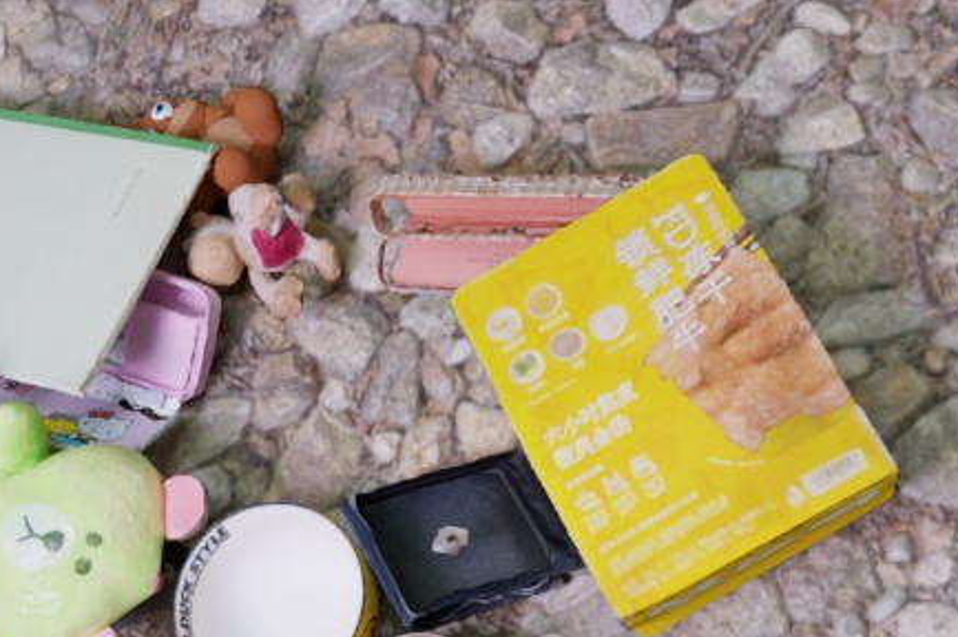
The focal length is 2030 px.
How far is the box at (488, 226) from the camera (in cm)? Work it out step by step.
Opposite edges: (352, 206), (602, 206)
Real size ≈ 14.5 cm
Size in the image = 602 − 352 = 250 px
Depth = focal length × real size / size in the image = 2030 × 14.5 / 250 = 117.7 cm
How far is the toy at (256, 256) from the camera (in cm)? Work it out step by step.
Opposite edges: (201, 216), (336, 283)
Real size ≈ 9.2 cm
Size in the image = √((336 − 201)² + (283 − 216)²) = 151 px
Depth = focal length × real size / size in the image = 2030 × 9.2 / 151 = 123.7 cm
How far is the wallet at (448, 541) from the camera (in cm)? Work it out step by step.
Opposite edges: (371, 570), (554, 507)
Real size ≈ 10.8 cm
Size in the image = √((554 − 371)² + (570 − 507)²) = 194 px
Depth = focal length × real size / size in the image = 2030 × 10.8 / 194 = 113.0 cm
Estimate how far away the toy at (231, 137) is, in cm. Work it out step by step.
Opposite edges: (129, 125), (279, 174)
Real size ≈ 10.0 cm
Size in the image = √((279 − 129)² + (174 − 125)²) = 158 px
Depth = focal length × real size / size in the image = 2030 × 10.0 / 158 = 128.5 cm
